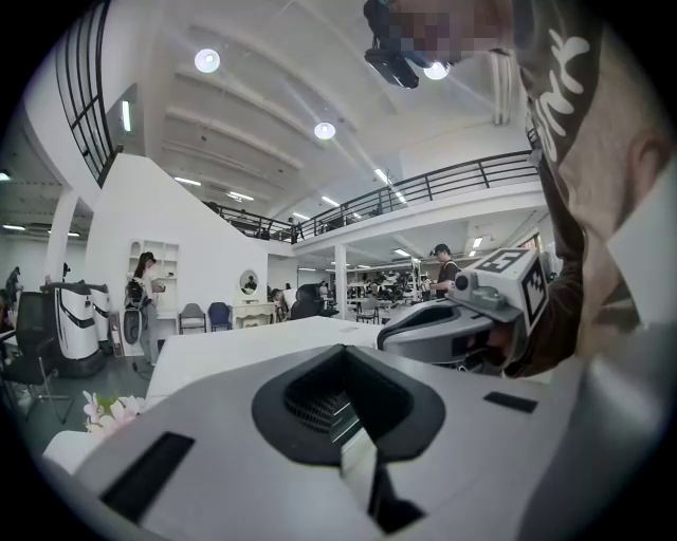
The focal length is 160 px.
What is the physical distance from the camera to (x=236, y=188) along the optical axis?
17.027ft

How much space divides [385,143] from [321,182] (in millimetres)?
2593

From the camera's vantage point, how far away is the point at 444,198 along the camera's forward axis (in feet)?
9.088

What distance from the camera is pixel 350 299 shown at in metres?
4.365

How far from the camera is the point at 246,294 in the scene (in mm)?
3365

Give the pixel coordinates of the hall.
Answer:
(143, 291)

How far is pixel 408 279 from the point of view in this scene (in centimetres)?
343.5

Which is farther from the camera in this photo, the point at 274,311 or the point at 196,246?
the point at 274,311

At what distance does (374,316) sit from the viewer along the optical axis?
11.475ft

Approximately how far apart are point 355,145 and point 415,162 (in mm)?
1806

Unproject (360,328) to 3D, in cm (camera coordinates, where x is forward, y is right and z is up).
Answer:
(37.9, 4.9, -14.7)

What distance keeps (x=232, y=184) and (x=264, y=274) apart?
4318 mm

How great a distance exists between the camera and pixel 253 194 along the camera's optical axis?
5.699 meters

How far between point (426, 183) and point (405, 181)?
0.551 metres

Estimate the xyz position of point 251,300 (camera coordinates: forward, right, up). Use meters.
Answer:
(3.424, -2.085, -0.742)

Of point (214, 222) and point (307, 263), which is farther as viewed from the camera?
point (307, 263)

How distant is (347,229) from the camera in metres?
4.173

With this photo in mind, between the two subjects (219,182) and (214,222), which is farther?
(219,182)
